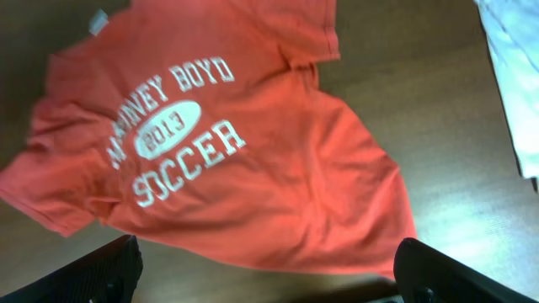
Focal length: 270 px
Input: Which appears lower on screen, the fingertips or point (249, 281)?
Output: point (249, 281)
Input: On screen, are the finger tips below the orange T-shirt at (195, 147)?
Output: yes
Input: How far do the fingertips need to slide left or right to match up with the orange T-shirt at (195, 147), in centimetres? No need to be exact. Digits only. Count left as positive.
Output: +12
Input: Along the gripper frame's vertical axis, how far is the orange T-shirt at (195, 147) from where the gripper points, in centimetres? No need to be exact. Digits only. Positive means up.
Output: -11
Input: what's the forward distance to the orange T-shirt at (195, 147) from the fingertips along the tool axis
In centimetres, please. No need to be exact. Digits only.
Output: 34
